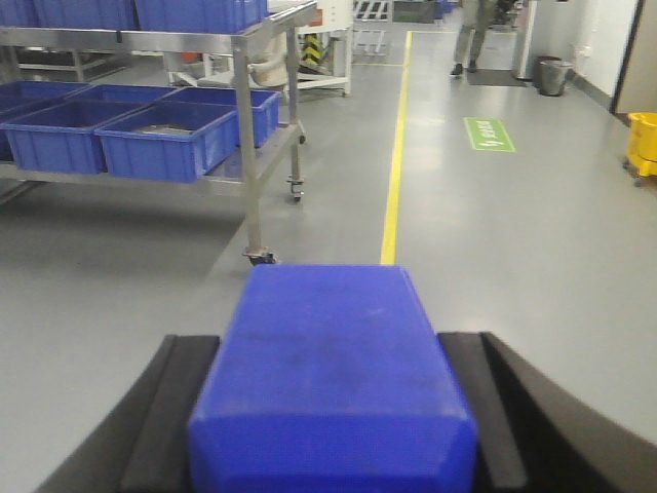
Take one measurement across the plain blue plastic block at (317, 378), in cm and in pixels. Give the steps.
Actual size ~ 4.0 cm
Endpoints: (207, 378), (455, 378)
Apparent size = 455 - 207 = 248 px
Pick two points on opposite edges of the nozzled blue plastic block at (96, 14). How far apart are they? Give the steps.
Actual size ~ 33.0 cm
Endpoints: (38, 14), (134, 14)
Apparent size = 134 - 38 = 96 px
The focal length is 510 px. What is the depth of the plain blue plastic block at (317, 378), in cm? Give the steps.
Depth = focal length * actual size / apparent size = 510 * 4.0 / 248 = 8.2 cm
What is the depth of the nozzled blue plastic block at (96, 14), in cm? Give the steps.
Depth = focal length * actual size / apparent size = 510 * 33.0 / 96 = 175.3 cm
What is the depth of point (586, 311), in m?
1.758
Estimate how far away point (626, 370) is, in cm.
151.2
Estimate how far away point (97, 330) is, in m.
1.661
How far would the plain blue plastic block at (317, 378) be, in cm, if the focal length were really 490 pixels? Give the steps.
Depth = focal length * actual size / apparent size = 490 * 4.0 / 248 = 7.9 cm
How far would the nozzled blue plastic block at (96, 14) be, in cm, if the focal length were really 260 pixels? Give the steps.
Depth = focal length * actual size / apparent size = 260 * 33.0 / 96 = 89.4 cm
